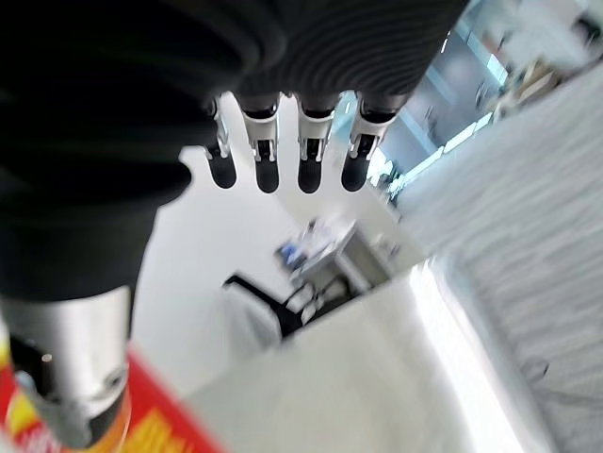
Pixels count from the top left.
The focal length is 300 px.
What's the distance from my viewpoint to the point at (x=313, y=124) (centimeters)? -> It's roughly 14.4 centimeters from the lens.
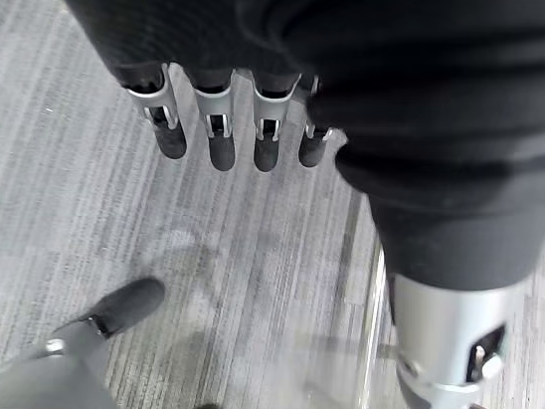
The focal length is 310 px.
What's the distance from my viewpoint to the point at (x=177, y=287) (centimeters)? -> It's roughly 54.6 centimeters from the lens.
